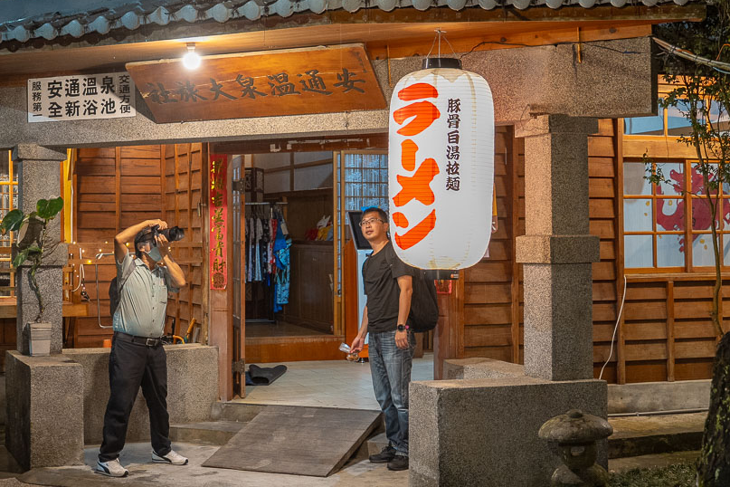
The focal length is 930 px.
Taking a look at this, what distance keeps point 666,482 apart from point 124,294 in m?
4.91

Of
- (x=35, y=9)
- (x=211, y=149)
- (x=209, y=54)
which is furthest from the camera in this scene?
(x=35, y=9)

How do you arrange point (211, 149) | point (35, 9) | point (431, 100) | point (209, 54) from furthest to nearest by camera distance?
1. point (35, 9)
2. point (211, 149)
3. point (209, 54)
4. point (431, 100)

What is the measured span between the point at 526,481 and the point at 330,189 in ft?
25.3

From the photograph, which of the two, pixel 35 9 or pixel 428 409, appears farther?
pixel 35 9

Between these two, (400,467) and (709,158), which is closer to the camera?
(400,467)

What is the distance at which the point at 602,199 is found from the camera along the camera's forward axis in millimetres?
10468

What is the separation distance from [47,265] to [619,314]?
6.09 m

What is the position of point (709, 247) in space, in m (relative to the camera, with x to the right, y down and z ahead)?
(3.92, 0.04, 10.94)

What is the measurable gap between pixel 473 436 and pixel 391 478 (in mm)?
1221

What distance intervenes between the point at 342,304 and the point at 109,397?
5.07 meters

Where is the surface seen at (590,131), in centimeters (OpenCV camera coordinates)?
(189, -94, 794)

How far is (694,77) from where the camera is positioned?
8905 mm

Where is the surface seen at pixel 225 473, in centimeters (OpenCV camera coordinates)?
(-125, 206, 834)

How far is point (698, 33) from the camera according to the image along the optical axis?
29.2ft

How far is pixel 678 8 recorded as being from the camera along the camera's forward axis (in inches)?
292

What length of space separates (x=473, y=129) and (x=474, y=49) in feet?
4.50

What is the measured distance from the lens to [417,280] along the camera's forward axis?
8.52 metres

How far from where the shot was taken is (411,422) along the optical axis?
7.58 meters

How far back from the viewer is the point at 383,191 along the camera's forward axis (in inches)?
548

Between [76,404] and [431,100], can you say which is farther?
[76,404]

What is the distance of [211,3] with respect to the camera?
25.5 feet

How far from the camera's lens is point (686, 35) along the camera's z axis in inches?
353
